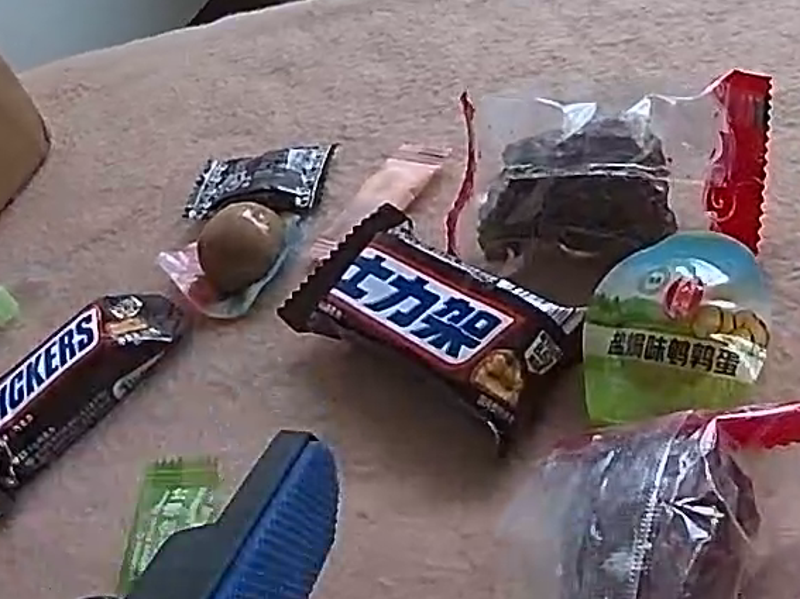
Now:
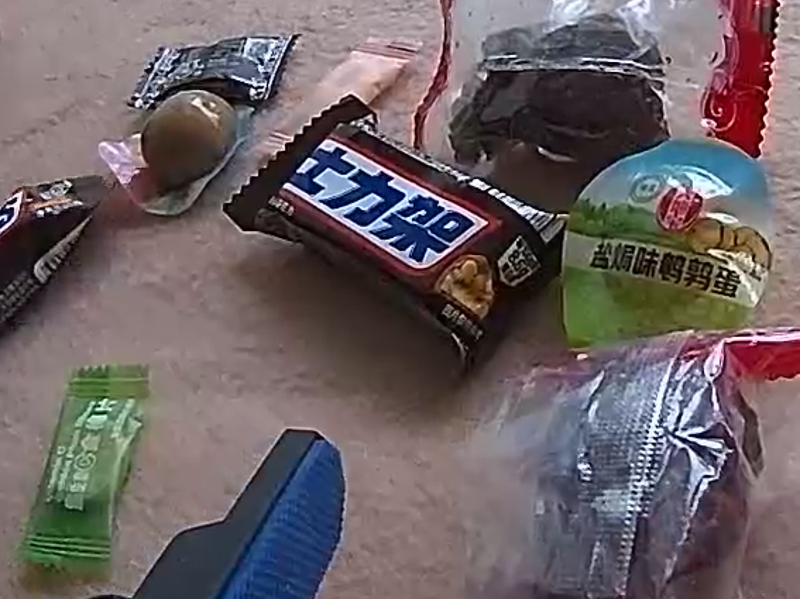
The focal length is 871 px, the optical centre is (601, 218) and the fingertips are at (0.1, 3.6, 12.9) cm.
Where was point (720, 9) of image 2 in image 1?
[716, 106]
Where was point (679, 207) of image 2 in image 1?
[683, 297]
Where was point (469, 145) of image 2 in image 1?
[496, 246]
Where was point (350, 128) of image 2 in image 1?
[388, 236]
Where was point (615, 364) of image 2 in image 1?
[625, 442]
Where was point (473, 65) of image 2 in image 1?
[495, 173]
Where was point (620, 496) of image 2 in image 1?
[626, 557]
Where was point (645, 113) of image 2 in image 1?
[651, 210]
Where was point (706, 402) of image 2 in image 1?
[699, 473]
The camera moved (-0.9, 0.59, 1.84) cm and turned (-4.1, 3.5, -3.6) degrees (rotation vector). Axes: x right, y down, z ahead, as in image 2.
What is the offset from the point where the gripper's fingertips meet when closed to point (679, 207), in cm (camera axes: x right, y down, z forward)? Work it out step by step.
Same point in image 1: (683, 297)
Lens distortion: small
With the camera's turn undone = (683, 297) rotated by (4.1, -3.5, 3.6) degrees = (626, 238)
Parallax in x = 626 - 679 = -53 px
Pixels from centre = 626 - 601 = 25 px
Depth = (focal length · move right - pixels from centre · move ahead) / parallax = (871 · (-0.9) - 25 · 1.84) / (-53) = (-783.9 - 46) / (-53) = -829.9 / (-53) = 15.7 cm
Right of the camera = (x - centre x) · depth / focal length = (679 - 601) · 15.7 / 871 = 1.4 cm
Down from the camera = (y - centre y) · depth / focal length = (207 - 218) · 15.7 / 871 = -0.2 cm
Offset = (right, down, depth) - fingertips = (1.4, -0.2, 15.7) - (0.1, 3.6, 12.9) = (1.3, -3.8, 2.8) cm
Would closing now pinch that exact spot? no
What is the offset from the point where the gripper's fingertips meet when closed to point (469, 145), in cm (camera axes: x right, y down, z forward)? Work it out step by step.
Same point in image 1: (496, 246)
Lens distortion: small
With the camera's turn undone = (496, 246) rotated by (4.1, -3.5, 3.6) degrees = (442, 175)
Parallax in y = 175 - 145 = 30 px
Pixels from centre = 175 - 218 = -43 px
Depth = (focal length · move down - pixels from centre · move ahead) / parallax = (871 · 0.59 - (-43) · 1.84) / 30 = (513.89 - (-79.12)) / 30 = 593.01 / 30 = 19.8 cm
Right of the camera = (x - centre x) · depth / focal length = (469 - 601) · 19.8 / 871 = -3.0 cm
Down from the camera = (y - centre y) · depth / focal length = (145 - 218) · 19.8 / 871 = -1.7 cm
Offset = (right, down, depth) - fingertips = (-3.0, -1.7, 19.8) - (0.1, 3.6, 12.9) = (-3.1, -5.3, 6.9) cm
Would closing now pinch that exact spot? no
